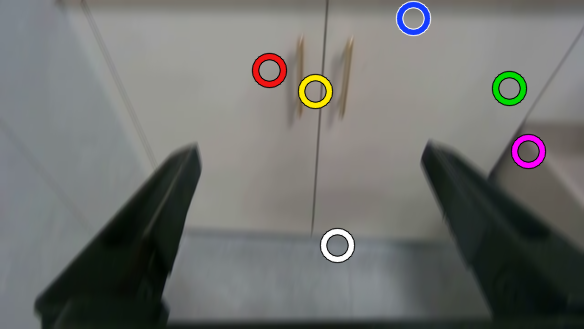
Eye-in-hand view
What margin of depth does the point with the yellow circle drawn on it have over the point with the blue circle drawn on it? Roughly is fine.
10cm
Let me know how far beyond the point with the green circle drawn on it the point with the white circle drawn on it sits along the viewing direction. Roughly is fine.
45cm
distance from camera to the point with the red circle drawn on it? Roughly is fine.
54cm
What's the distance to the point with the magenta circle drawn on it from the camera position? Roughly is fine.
57cm
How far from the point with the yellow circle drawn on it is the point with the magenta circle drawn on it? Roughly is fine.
44cm
